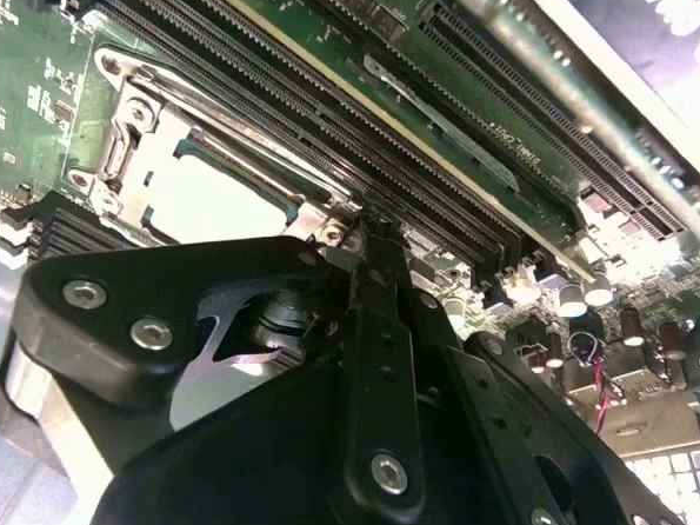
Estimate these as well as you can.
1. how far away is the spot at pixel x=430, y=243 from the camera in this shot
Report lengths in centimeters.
15.9 cm.
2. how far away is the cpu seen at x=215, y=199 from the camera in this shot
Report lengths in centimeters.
15.1 cm.
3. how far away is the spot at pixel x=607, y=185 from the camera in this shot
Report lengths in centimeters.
11.8 cm.
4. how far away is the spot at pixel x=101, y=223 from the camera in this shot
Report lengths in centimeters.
18.4 cm.
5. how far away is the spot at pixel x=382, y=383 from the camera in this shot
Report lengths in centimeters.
7.8 cm.
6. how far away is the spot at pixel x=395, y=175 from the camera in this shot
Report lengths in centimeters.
13.9 cm.
